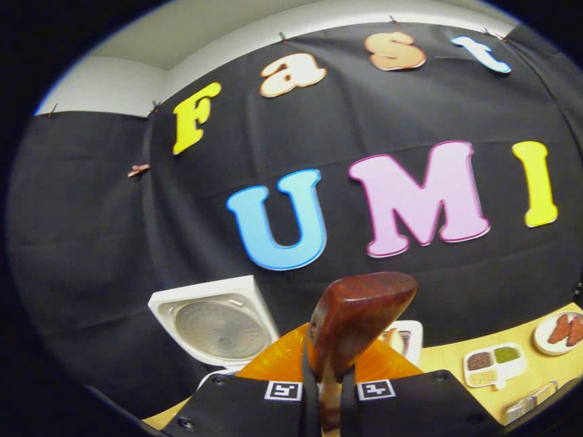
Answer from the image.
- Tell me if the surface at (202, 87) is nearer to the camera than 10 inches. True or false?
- False
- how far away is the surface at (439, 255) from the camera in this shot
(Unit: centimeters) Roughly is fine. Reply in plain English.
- Relative to the camera, the surface at (439, 255) sits at a depth of 46 centimeters.
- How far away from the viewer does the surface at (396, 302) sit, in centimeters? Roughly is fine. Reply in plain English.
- The estimated depth of the surface at (396, 302) from the camera is 6 centimeters.
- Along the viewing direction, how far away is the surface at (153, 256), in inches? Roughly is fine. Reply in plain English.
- The camera sees the surface at (153, 256) at a depth of 33 inches.
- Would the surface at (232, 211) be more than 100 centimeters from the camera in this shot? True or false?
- False
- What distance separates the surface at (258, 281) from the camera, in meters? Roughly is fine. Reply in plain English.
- From where the picture was taken, the surface at (258, 281) is about 0.67 meters away.
